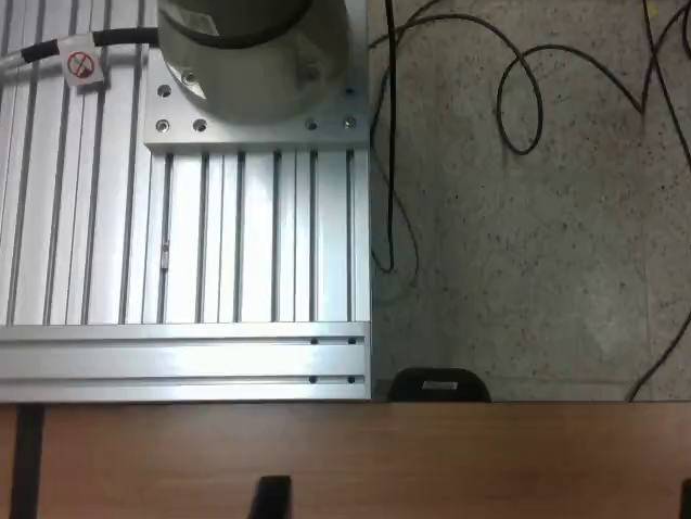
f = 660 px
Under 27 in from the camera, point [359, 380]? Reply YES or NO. YES
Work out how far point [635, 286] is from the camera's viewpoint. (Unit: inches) Around 53.3 in
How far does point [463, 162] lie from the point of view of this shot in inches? Around 56.2 in
